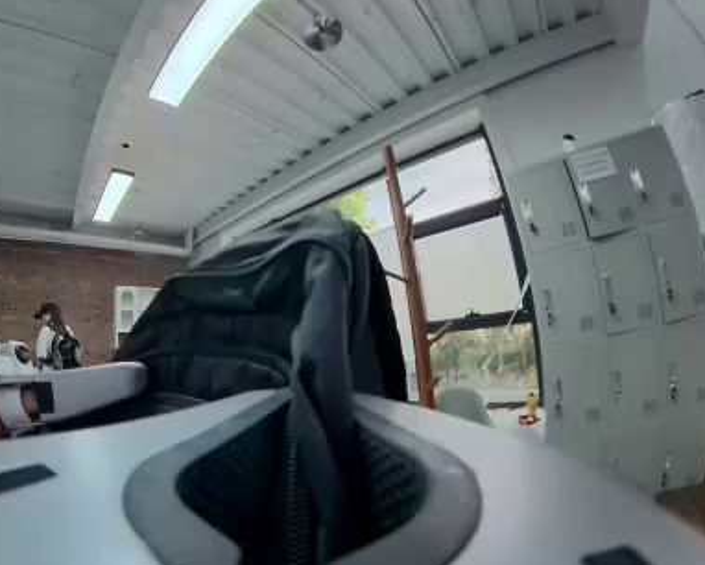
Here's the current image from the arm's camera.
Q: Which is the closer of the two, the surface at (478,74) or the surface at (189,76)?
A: The surface at (189,76).
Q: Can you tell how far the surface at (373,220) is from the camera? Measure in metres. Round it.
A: 2.7 m.
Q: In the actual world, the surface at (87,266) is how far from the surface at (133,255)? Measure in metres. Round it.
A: 0.7 m.
